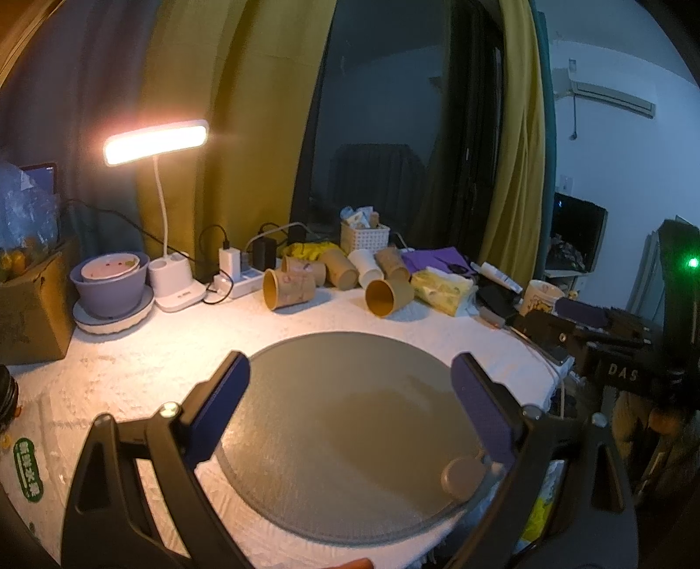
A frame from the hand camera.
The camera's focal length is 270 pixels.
Q: Report the vector from the camera to the desk lamp as three numbers in centimeters, with axes x right, y down, z forward.
A: (-32.9, 1.4, 43.7)
